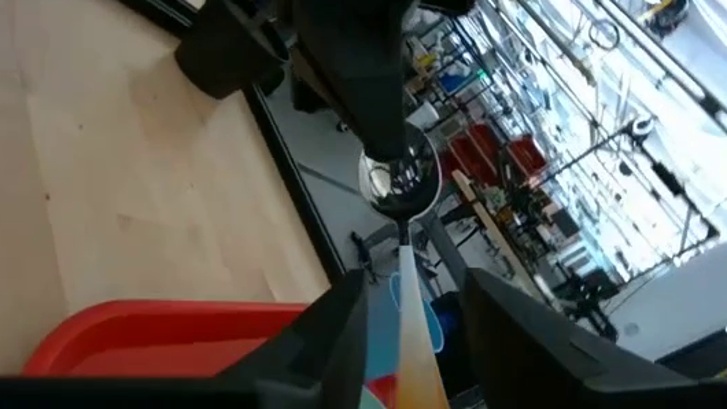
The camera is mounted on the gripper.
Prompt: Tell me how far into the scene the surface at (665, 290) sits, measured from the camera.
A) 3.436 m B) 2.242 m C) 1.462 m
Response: A

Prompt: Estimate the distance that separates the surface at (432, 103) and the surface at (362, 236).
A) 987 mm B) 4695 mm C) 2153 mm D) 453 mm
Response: C

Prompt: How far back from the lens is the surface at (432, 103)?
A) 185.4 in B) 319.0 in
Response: A

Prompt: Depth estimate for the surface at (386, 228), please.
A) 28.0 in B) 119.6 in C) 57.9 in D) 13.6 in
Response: B

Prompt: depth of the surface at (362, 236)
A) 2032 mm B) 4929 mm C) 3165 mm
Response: C

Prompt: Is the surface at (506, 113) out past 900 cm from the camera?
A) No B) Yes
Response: A

